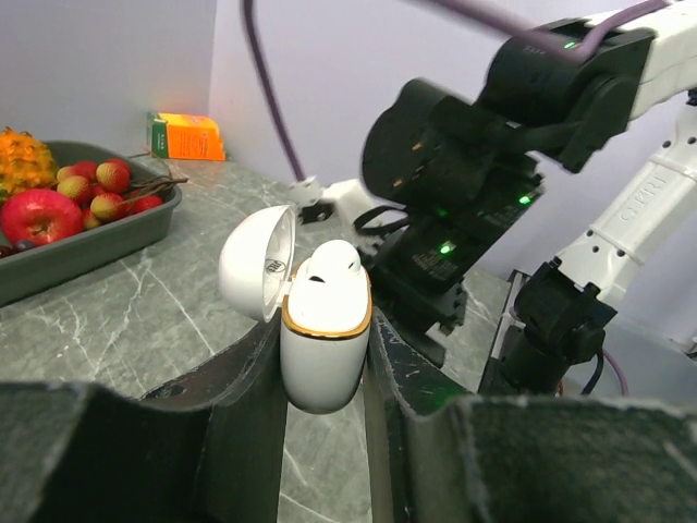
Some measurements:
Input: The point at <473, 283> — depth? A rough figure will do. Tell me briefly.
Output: I'd estimate 69 centimetres.
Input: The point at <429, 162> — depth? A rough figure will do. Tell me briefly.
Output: I'd estimate 23 centimetres.
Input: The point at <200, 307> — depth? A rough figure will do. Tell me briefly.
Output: I'd estimate 49 centimetres.
